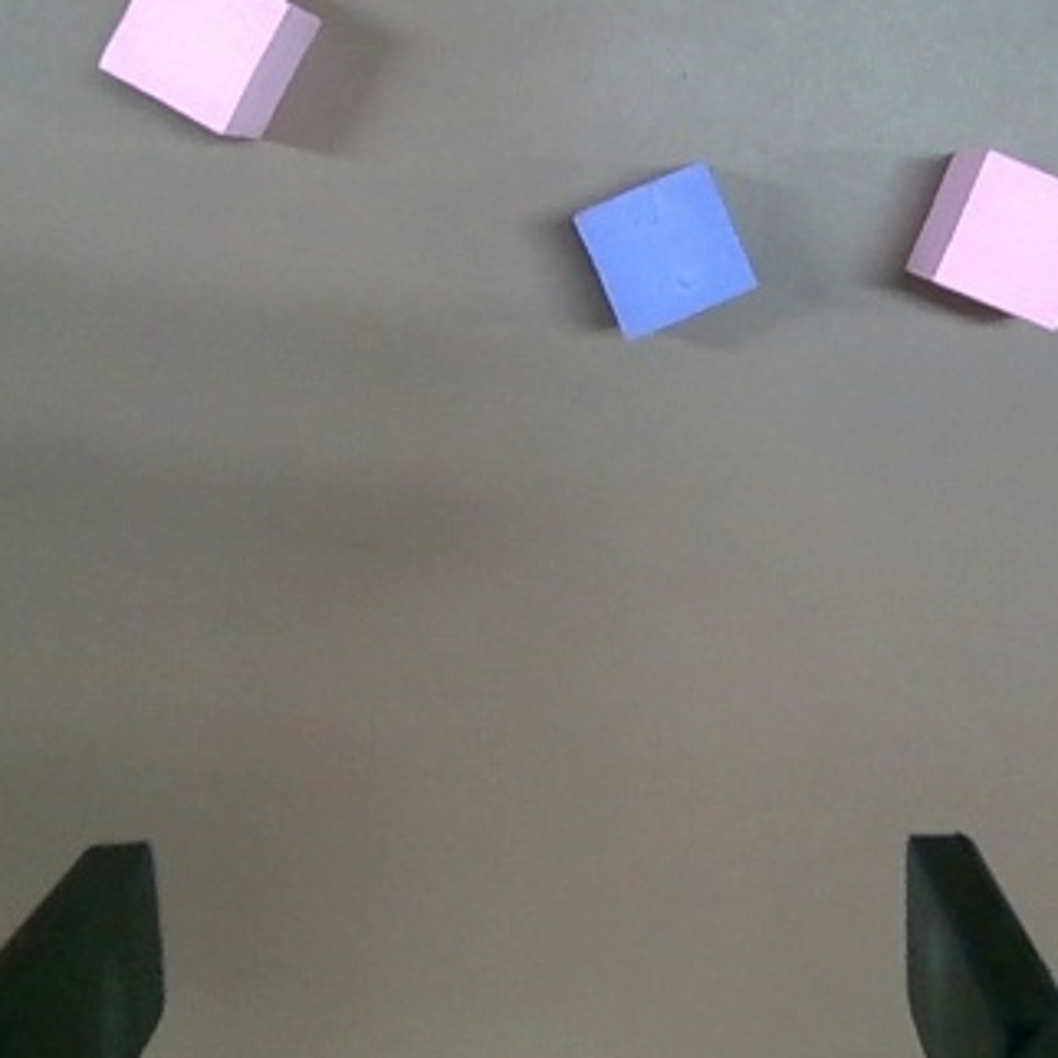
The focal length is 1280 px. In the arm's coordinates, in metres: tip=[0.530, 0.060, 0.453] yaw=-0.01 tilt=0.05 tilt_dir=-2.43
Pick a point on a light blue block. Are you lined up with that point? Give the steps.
Light blue block: at (668, 254)
Where the gripper would land: (627, 373)
Error right in the picture ≈ 0.020 m
Error up in the picture ≈ 0.059 m
Picture right, in the arm's axes = (cos(yaw), sin(yaw)) = (cos(-0.01), sin(-0.01)) = (1.000, -0.010)
Picture up, in the arm's axes = (-sin(yaw), cos(yaw)) = (0.010, 1.000)
Move = error right × picture right + error up × picture up = 0.020 × (1.000, -0.010) + 0.059 × (0.010, 1.000) = (0.021, 0.059) m
Target = tip + move = (0.530, 0.060) + (0.021, 0.059) = (0.551, 0.119) m
Distance to move = √(0.021² + 0.059²) = 0.063 m
Lined up (within 0.02 m)? 0.063 ≥ 0.02, so no
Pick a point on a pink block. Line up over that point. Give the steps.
Pink block: at (208, 41)
Where the gripper would land: (627, 373)
Error right in the picture ≈ -0.171 m
Error up in the picture ≈ 0.150 m
Picture right, in the arm's axes = (cos(yaw), sin(yaw)) = (cos(-0.01), sin(-0.01)) = (1.000, -0.010)
Picture up, in the arm's axes = (-sin(yaw), cos(yaw)) = (0.010, 1.000)
Move = error right × picture right + error up × picture up = -0.171 × (1.000, -0.010) + 0.150 × (0.010, 1.000) = (-0.170, 0.152) m
Target = tip + move = (0.530, 0.060) + (-0.170, 0.152) = (0.360, 0.212) m
Distance to move = √((-0.170)² + 0.152²) = 0.228 m
Already lined up (within 0.02 m)? 0.228 ≥ 0.02, so no
